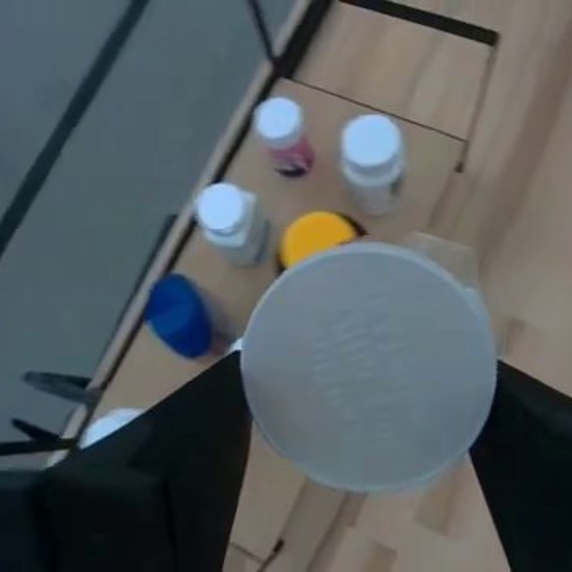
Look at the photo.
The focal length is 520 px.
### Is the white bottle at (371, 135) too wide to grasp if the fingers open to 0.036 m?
yes

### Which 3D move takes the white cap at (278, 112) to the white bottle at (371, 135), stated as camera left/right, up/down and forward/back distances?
0.071 m right, 0.030 m down, 0.034 m back

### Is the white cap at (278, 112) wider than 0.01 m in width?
yes

